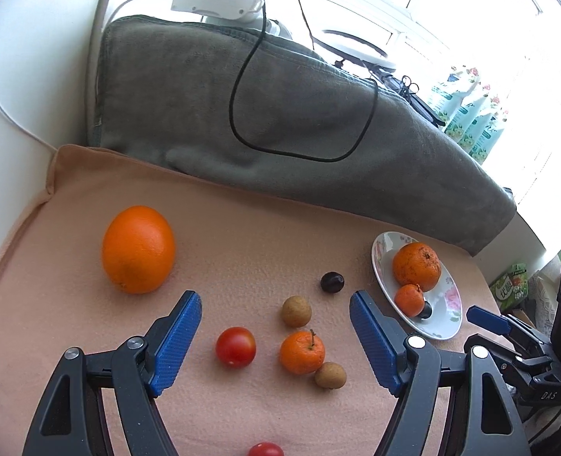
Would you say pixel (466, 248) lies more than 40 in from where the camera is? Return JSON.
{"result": false}
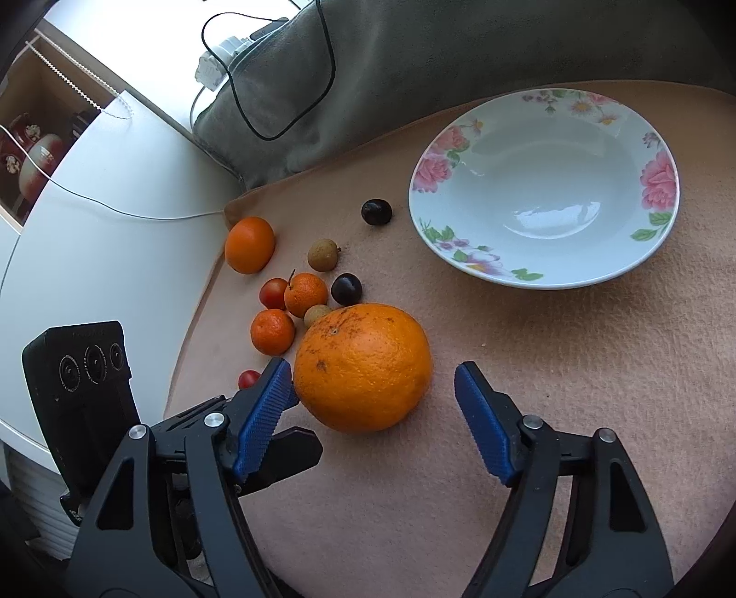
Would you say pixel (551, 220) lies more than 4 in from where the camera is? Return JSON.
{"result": true}
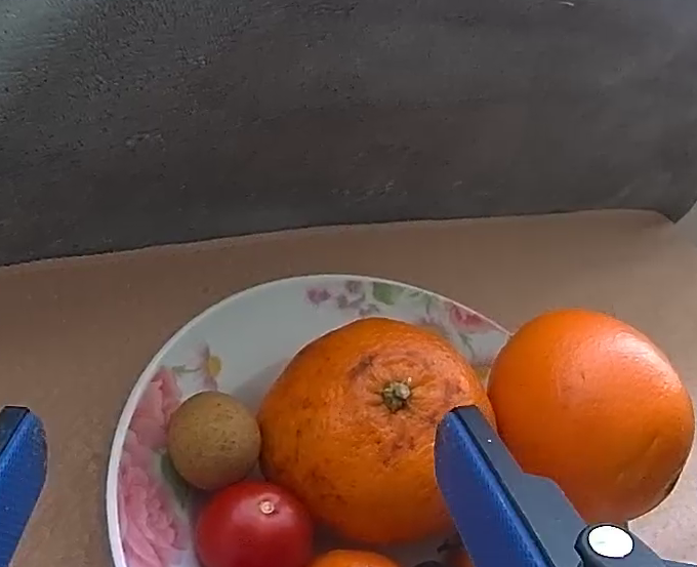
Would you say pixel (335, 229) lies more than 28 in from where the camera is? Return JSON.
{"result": false}
